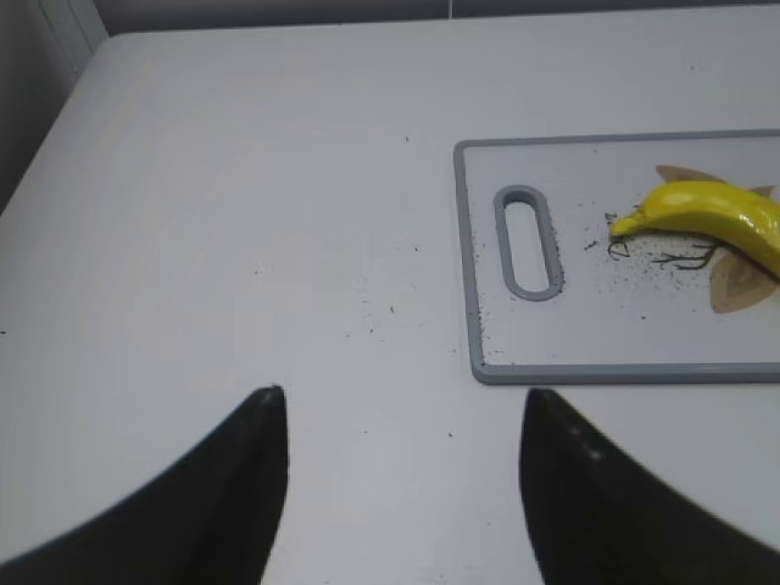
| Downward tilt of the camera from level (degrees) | 53 deg |
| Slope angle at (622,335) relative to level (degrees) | 0 deg |
